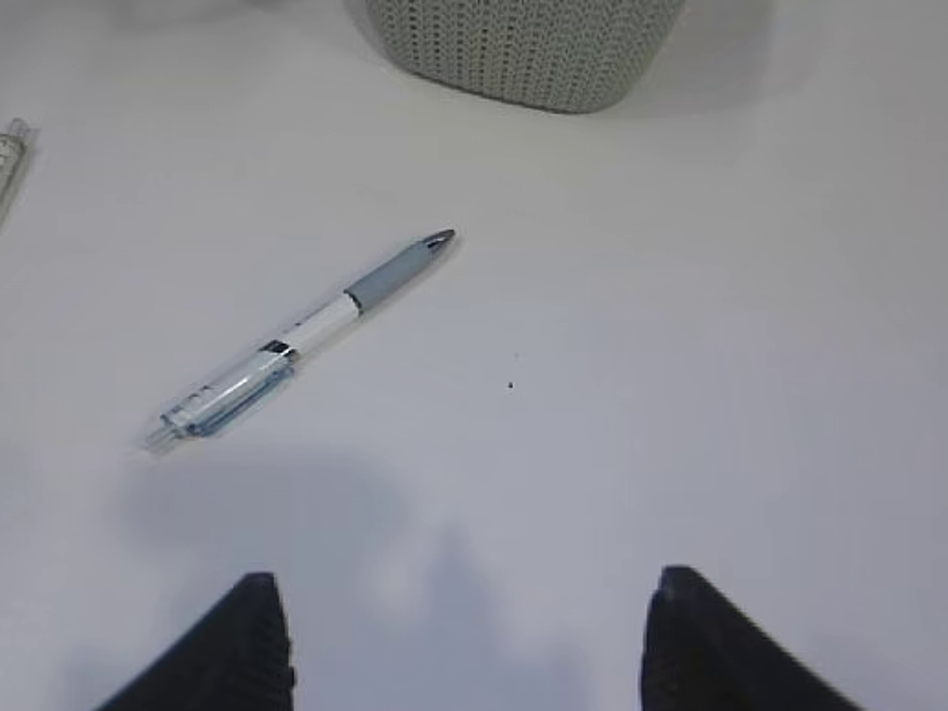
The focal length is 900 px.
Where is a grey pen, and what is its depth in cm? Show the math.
Pixel: (237, 386)
Edges: (151, 449), (452, 232)
Apparent size = √((452 − 151)² + (449 − 232)²) = 371 px
Physical size ≈ 14.5 cm
Distance = focal length × physical size ÷ apparent size = 900 × 14.5 ÷ 371 = 35.2 cm
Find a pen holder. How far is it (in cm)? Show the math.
Pixel: (568, 56)
Edges: (392, 56), (653, 56)
Apparent size = 653 − 392 = 261 px
Physical size ≈ 11.7 cm
Distance = focal length × physical size ÷ apparent size = 900 × 11.7 ÷ 261 = 40.3 cm
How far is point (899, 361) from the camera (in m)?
0.37
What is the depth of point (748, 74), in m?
0.44
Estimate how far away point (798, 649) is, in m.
0.31
